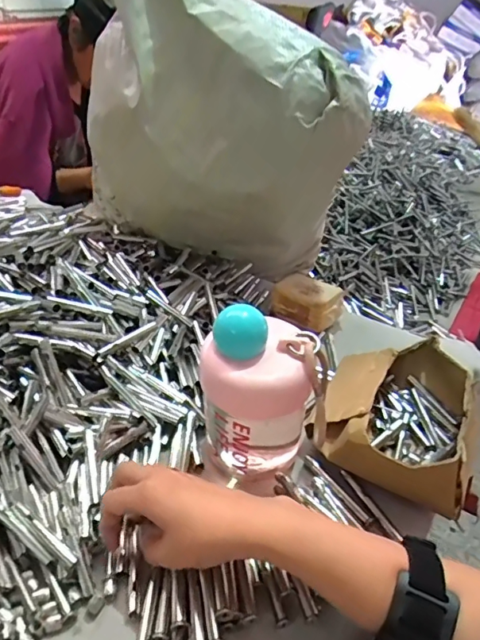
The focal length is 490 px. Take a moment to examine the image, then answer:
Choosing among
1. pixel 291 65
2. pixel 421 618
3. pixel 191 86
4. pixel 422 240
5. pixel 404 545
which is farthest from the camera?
pixel 422 240

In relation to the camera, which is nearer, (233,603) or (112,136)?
(233,603)

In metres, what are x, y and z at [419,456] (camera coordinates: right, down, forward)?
(0.168, 0.129, 0.458)

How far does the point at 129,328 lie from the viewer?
0.535m

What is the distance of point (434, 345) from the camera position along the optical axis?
0.524m

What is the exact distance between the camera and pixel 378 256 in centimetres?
103.9

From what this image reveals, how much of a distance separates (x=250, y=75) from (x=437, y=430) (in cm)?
40.3

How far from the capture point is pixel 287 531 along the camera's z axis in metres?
0.309

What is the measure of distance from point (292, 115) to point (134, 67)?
8.33 inches

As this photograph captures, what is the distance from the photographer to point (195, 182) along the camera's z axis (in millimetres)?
583

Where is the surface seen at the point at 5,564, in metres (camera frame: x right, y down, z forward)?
(-0.167, 0.175, 0.348)

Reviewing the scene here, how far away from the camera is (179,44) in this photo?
0.537 metres

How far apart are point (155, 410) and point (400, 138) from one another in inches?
52.28

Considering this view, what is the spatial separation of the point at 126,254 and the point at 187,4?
0.290m

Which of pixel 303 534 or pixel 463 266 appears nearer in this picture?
pixel 303 534

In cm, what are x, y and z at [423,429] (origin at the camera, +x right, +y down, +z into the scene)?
(18.1, 10.9, 48.1)

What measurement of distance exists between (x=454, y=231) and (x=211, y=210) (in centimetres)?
95.5

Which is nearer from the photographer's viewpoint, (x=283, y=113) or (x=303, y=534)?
(x=303, y=534)

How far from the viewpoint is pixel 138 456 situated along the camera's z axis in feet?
1.478

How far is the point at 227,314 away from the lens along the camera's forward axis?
1.258 feet

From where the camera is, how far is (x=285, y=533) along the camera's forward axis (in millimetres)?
308

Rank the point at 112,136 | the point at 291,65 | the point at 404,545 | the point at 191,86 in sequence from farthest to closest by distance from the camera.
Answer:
the point at 112,136
the point at 191,86
the point at 291,65
the point at 404,545

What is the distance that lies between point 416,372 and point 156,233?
1.319 ft
